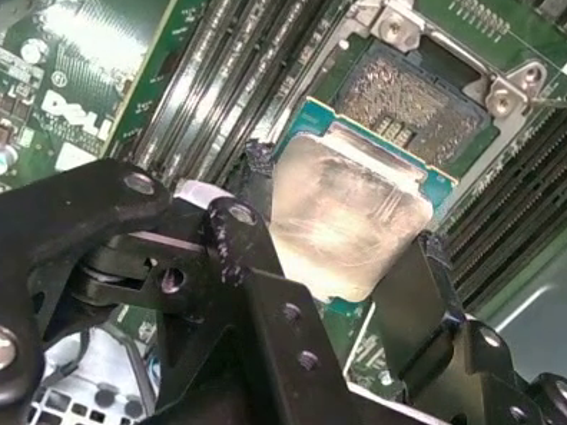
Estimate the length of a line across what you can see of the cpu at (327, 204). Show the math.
Physical span ≈ 4.0 cm
Edge pixels: (272, 173), (402, 247)
Span in the image = √((402 - 272)² + (247 - 173)²) = 150 px
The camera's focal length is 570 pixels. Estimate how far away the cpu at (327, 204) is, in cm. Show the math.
Distance from the camera = focal length × physical span / span in the image = 570 × 4.0 / 150 = 15.2 cm
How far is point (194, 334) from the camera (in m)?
0.10
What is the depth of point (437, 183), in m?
0.14
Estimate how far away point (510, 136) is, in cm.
20.4
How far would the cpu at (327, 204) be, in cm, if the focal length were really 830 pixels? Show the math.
Distance from the camera = focal length × physical span / span in the image = 830 × 4.0 / 150 = 22.1 cm
